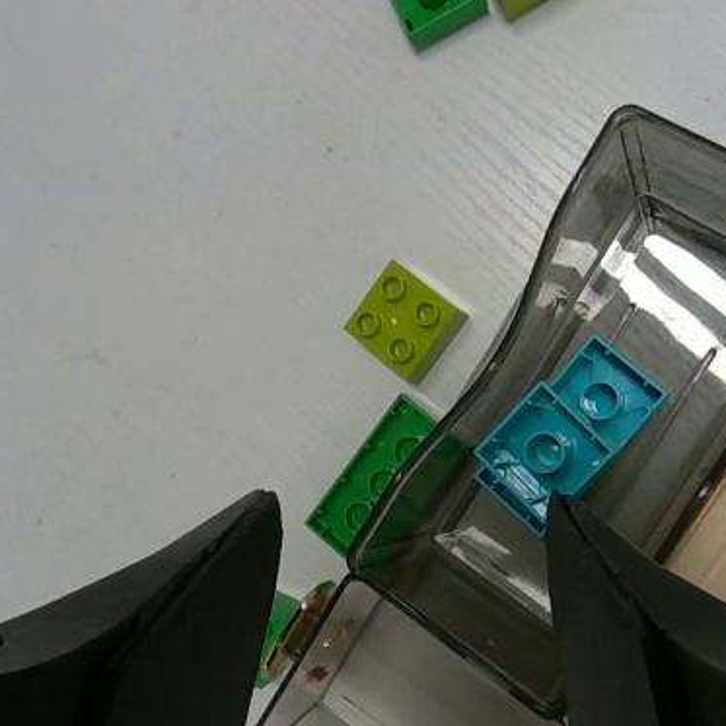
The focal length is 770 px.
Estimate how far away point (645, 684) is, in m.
0.08
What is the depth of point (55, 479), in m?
0.34
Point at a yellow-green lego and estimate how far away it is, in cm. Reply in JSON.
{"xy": [401, 322], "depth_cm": 27.5}
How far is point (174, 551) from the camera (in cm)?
10.9
